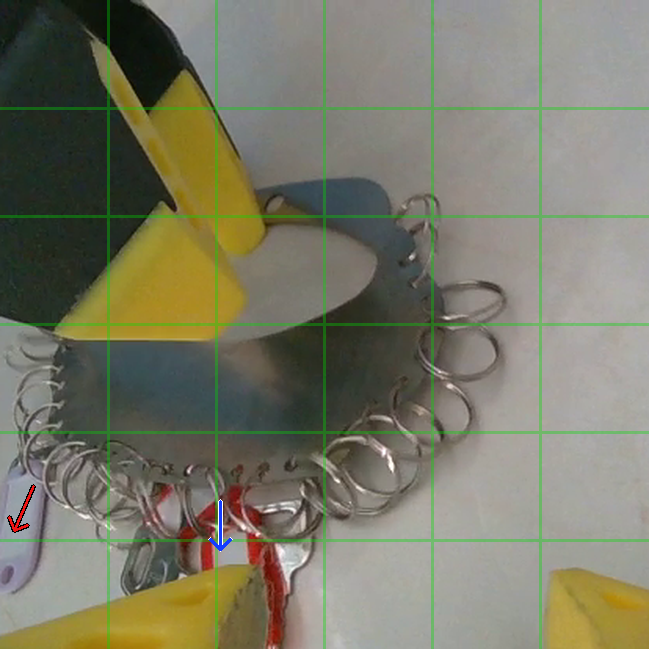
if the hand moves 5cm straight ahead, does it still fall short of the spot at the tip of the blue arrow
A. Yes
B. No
A
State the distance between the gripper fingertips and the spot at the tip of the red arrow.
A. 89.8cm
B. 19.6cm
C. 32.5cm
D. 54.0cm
B
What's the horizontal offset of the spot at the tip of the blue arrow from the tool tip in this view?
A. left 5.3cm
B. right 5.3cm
A
